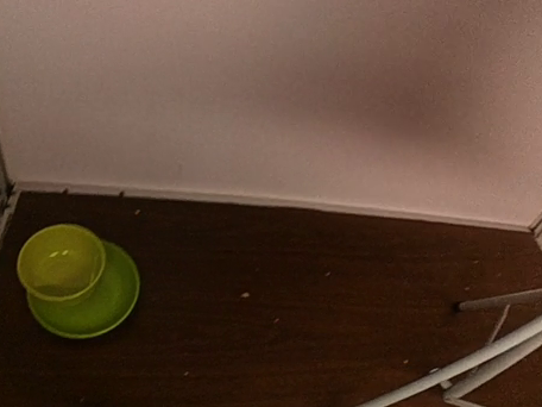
Input: distance from camera to point (436, 80)?
Output: 22.3 inches
Input: Does the gap between the lens and point (416, 96) exceed 44 inches?
Output: nope
Input: Distance of point (434, 249) relative to point (6, 196)?
Output: 30.2 inches
Input: Distance from point (436, 80) to point (416, 96)?
Output: 1.7 inches
Input: How much distance separates the camera from point (422, 114)?
Output: 24.1 inches
